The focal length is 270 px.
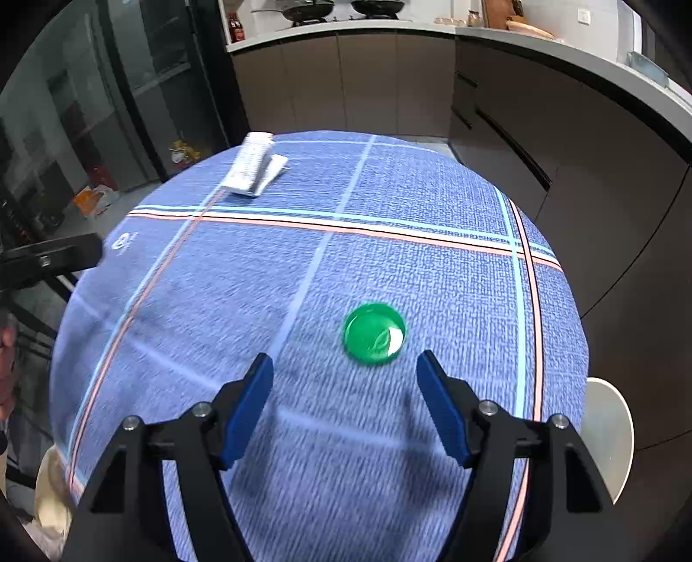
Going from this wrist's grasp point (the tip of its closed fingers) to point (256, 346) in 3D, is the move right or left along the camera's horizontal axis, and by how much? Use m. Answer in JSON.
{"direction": "left", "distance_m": 0.059}

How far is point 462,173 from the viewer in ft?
0.846

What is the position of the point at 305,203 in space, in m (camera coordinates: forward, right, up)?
(0.245, -0.039, 0.080)

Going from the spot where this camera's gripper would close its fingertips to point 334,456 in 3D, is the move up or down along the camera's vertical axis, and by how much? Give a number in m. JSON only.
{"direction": "down", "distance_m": 0.053}

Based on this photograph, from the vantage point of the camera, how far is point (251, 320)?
176 millimetres

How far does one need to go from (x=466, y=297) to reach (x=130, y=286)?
1.010ft

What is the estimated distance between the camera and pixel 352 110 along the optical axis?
4.270ft

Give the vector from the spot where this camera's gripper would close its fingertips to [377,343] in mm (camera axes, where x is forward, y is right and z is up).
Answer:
(23, 17, 4)

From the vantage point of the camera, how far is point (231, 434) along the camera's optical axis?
0.219ft

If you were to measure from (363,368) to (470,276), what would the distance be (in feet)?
0.333

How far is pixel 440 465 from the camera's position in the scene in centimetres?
11.1

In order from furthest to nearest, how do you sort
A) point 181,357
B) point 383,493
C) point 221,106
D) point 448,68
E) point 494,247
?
point 221,106, point 448,68, point 494,247, point 181,357, point 383,493

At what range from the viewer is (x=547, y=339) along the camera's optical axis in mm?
142

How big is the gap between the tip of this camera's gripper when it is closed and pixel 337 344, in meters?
0.032

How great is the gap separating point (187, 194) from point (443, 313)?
33.3 centimetres

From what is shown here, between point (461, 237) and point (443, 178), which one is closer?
point (461, 237)

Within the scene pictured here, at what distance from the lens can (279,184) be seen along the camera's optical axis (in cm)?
27.2

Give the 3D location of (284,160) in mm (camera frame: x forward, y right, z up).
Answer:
(277, -72, 147)

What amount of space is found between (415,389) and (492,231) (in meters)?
0.151

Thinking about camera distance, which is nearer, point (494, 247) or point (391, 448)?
point (391, 448)

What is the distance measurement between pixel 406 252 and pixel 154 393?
0.219 meters

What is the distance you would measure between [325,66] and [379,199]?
4.611 ft

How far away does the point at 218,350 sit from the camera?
16.4 cm

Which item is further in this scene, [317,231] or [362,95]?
[362,95]

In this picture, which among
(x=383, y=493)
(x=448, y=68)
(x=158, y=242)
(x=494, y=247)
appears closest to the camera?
(x=383, y=493)

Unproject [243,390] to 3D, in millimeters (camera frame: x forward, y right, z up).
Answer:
(86, -37, -37)

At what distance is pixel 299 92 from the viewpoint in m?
1.209
